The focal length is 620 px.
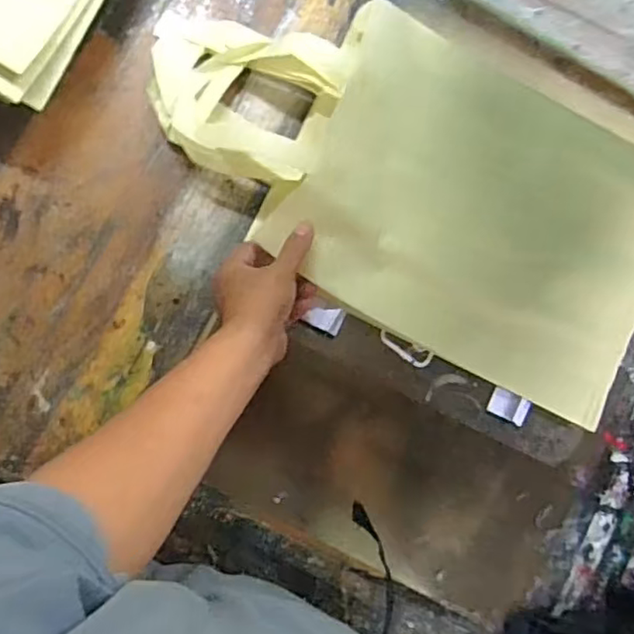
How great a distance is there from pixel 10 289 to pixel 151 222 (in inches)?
5.83

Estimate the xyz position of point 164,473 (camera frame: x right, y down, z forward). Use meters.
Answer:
(-0.099, 0.101, 0.402)

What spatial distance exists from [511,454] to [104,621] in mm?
461

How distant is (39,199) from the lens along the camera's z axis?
59.3 centimetres

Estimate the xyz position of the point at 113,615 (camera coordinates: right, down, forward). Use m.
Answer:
(-0.095, 0.139, 0.291)

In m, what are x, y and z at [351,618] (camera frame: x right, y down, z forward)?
(0.032, 0.288, 0.606)

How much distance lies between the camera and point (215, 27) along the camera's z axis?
621mm

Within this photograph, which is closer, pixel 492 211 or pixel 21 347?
pixel 21 347

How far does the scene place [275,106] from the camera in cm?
62.8

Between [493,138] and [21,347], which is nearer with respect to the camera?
[21,347]

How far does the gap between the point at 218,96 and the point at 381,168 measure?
175mm

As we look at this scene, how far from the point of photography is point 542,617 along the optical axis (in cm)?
62.8

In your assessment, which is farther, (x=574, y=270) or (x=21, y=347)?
(x=574, y=270)

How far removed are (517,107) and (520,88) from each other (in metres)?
0.024

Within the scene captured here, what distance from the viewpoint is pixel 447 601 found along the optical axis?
2.049 ft

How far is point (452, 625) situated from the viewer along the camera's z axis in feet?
2.041

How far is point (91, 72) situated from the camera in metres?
0.603

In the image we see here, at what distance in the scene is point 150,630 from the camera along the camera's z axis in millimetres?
291

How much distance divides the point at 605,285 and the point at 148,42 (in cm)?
53.7

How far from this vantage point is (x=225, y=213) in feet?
2.026

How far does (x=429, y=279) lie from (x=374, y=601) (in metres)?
0.320
